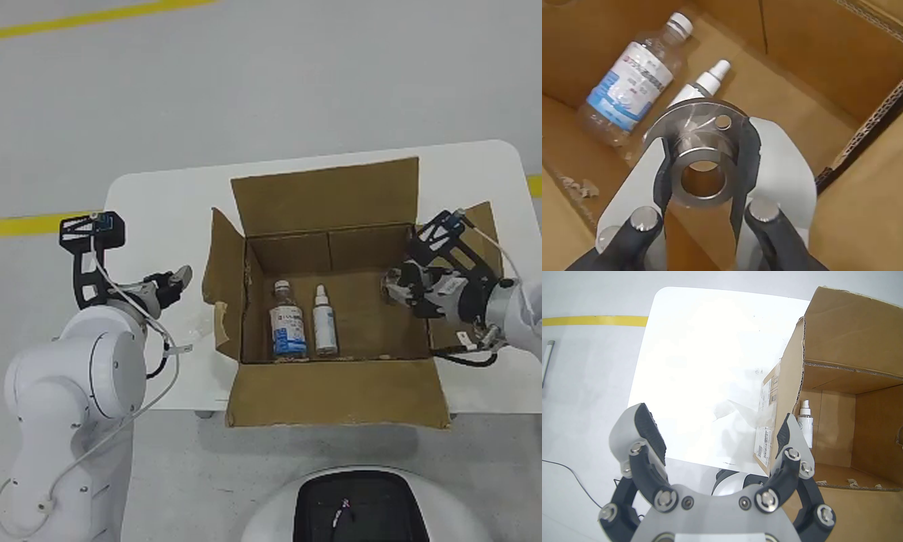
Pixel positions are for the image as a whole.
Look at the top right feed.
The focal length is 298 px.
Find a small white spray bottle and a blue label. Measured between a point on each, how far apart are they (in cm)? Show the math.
Small white spray bottle: pixel (711, 74), depth ~ 35.2 cm
Blue label: pixel (637, 79), depth ~ 34.0 cm
Gap across the image ~ 8.6 cm
Depth gap = 35.2 - 34.0 = 1.2 cm
Total distance = sqrt(gap across the image**2 + depth gap**2) = sqrt(8.6**2 + 1.2**2) = 8.7 cm
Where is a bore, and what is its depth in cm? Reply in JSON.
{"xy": [699, 124], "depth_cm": 12.6}
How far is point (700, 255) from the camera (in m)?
0.321
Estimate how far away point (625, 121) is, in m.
0.347
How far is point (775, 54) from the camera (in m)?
0.339
